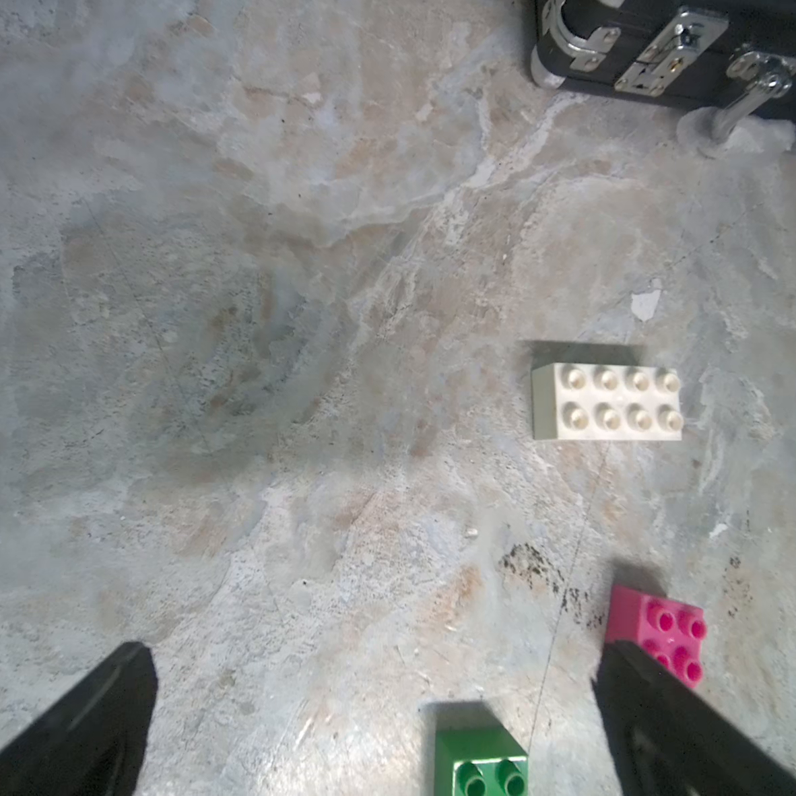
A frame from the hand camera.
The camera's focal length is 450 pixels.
Q: Suppose the pink brick @ <664, 625> is slid to the left in the camera's view while the gripper stays still. Relative to the gripper, is the pink brick @ <664, 625> moving toward it or away from it?
A: toward it
Q: The pink brick @ <664, 625> would linger in the frame longest under a pan in which direction, left or right?
A: right
